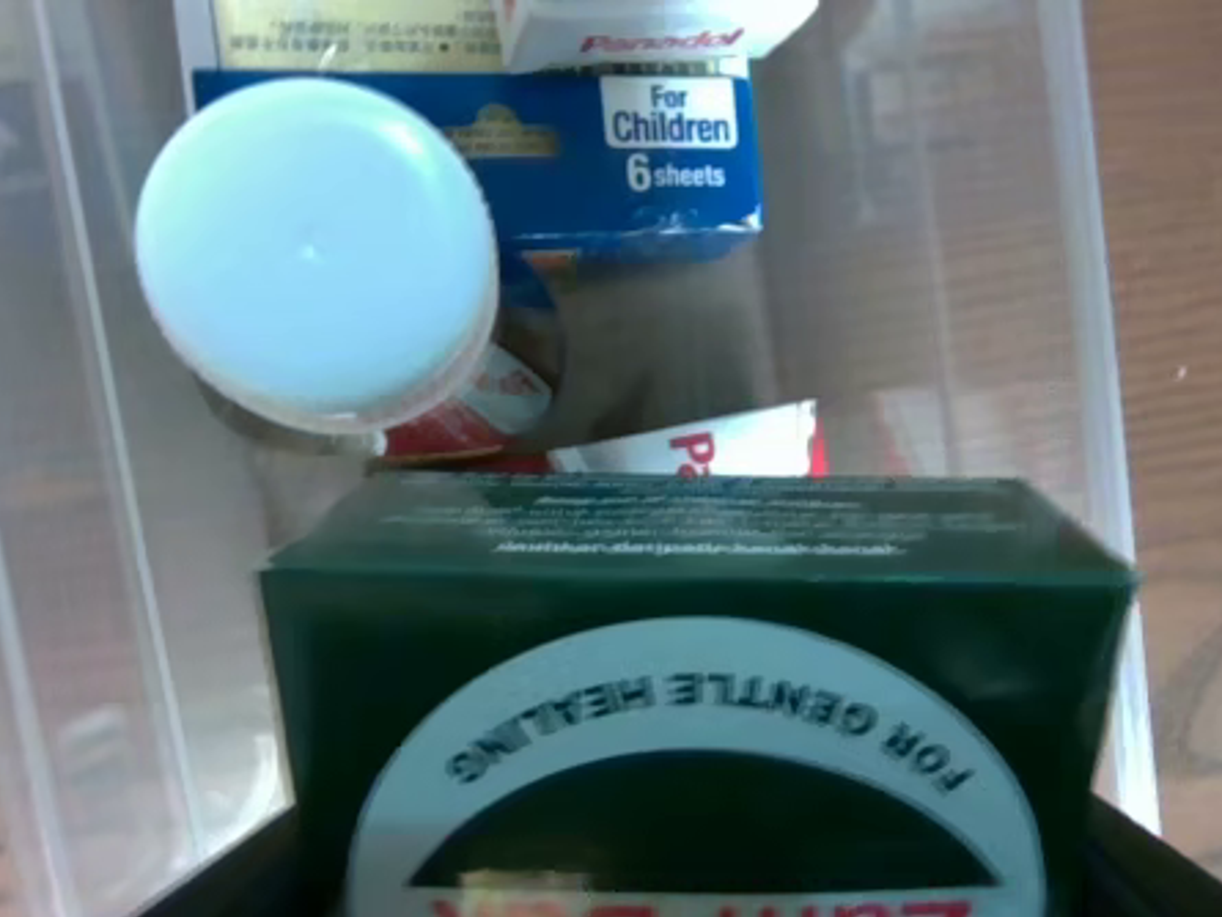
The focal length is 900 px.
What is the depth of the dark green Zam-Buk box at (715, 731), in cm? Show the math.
True span ≈ 6.2 cm
Edge pixels: (286, 729), (1101, 733)
Span in pixels = √((1101 - 286)² + (733 - 729)²) = 815 px
Distance from the camera = focal length · true span / span in pixels = 900 · 6.2 / 815 = 6.8 cm
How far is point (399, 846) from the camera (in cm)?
6.9
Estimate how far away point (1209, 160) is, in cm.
23.2
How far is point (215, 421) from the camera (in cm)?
17.7
